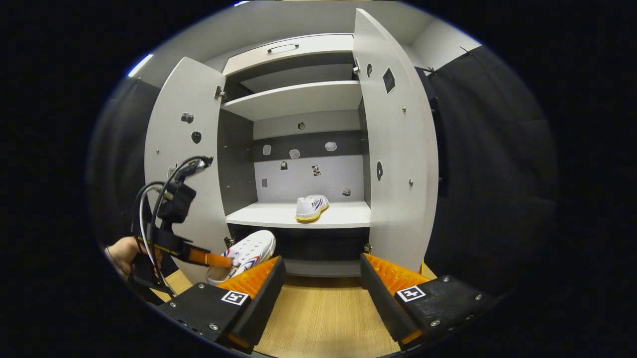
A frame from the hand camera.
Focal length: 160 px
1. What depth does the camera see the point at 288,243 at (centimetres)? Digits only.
65.6
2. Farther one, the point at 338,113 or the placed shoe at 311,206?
point at 338,113
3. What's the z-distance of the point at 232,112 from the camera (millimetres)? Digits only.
514
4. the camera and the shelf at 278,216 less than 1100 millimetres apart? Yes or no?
Yes.
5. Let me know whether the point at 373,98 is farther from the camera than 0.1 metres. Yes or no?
Yes.
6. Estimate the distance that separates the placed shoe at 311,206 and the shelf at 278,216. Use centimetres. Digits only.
13.4
